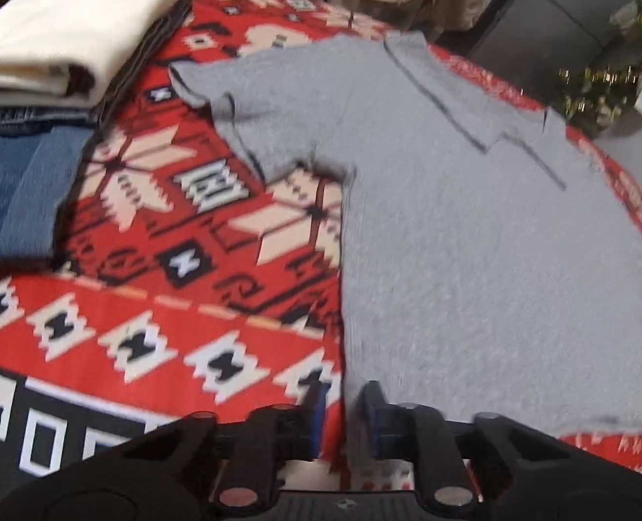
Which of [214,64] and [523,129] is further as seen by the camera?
[523,129]

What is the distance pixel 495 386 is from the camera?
19.6 cm

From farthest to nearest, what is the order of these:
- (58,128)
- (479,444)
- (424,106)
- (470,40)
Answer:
(470,40) > (424,106) > (58,128) > (479,444)

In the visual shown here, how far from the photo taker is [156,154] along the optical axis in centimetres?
20.5

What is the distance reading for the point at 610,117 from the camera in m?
1.09

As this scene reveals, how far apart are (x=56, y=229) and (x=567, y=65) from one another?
1.95 metres

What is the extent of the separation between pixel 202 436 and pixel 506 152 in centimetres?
36.9

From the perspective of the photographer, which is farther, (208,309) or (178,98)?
(178,98)

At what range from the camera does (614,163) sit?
50.5cm

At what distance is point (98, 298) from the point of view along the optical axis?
15.5cm

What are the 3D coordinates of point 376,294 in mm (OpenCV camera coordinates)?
(30, 18, 200)

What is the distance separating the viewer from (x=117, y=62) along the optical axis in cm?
17.0

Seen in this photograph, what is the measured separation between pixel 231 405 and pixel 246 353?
0.03 m

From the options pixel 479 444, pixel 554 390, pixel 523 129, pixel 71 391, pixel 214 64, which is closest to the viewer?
pixel 479 444

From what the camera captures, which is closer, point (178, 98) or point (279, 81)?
point (178, 98)

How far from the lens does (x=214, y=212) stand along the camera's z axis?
0.20m

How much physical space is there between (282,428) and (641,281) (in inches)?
18.72

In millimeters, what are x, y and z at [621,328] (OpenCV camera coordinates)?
(302, 59, 273)

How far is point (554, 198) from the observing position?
326 mm

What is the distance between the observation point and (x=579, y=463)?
0.06 meters

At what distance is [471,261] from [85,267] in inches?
9.36

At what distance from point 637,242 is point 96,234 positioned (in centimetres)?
60.5

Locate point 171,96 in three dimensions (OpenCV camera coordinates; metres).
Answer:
(-0.110, -0.122, 0.233)
